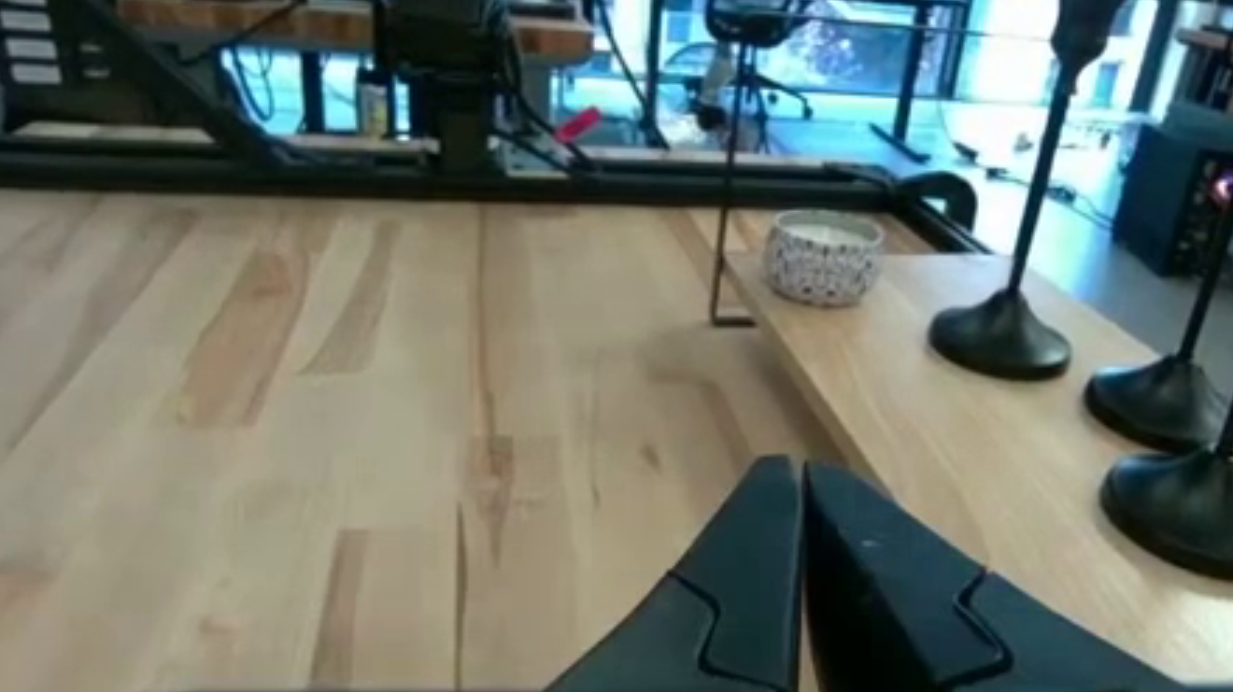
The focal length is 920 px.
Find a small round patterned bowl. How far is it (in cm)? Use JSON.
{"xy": [828, 245], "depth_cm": 46.6}
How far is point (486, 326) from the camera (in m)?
0.520
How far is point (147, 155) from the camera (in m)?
0.679
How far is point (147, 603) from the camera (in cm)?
30.1
